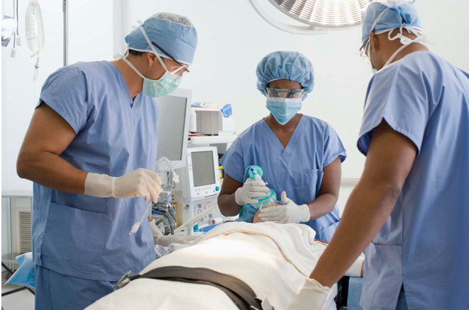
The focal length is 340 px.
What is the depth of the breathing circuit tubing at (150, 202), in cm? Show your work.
Endpoints: (164, 156), (134, 233)
Real size ≈ 30.2 cm
Apparent size = √((164 - 134)² + (233 - 156)²) = 83 px
Depth = focal length · real size / apparent size = 340 · 30.2 / 83 = 123.7 cm
